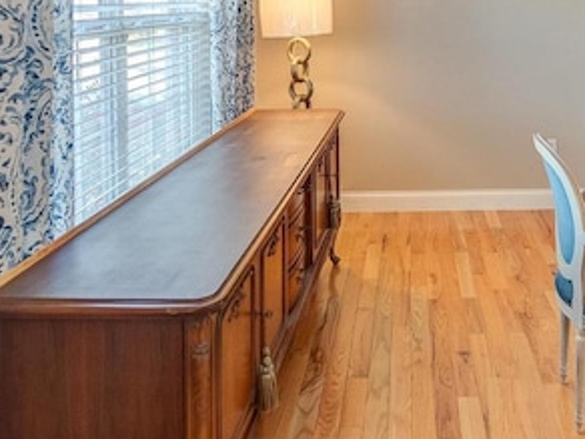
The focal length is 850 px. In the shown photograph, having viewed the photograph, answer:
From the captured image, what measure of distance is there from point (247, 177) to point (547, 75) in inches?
125

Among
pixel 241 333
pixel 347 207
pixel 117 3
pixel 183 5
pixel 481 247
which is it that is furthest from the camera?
pixel 347 207

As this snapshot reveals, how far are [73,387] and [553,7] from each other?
4.47 meters

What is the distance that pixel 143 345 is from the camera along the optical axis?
5.60 feet

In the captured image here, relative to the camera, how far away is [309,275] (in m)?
3.41

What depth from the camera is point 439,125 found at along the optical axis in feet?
18.0

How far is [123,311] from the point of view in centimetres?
169

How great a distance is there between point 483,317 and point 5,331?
2.41m

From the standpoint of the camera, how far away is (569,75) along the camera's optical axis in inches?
211

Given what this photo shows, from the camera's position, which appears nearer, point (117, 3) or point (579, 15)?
point (117, 3)

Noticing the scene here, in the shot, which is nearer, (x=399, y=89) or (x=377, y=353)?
(x=377, y=353)

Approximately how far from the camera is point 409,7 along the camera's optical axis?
536cm

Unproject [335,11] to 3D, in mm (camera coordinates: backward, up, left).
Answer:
(-5410, 1345, -278)

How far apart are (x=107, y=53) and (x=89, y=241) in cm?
105

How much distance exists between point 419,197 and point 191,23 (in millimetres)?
2160

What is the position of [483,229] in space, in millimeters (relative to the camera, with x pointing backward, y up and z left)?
(-5147, -63, -1177)

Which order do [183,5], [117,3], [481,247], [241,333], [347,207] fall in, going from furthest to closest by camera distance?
1. [347,207]
2. [481,247]
3. [183,5]
4. [117,3]
5. [241,333]

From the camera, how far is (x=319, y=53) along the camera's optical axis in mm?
5459

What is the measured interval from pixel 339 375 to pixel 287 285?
1.71ft

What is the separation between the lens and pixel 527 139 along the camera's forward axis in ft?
17.9

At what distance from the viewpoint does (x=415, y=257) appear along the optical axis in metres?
4.64

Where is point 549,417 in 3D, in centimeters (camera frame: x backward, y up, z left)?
(-277, -65, -85)

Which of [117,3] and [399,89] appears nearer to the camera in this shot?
[117,3]
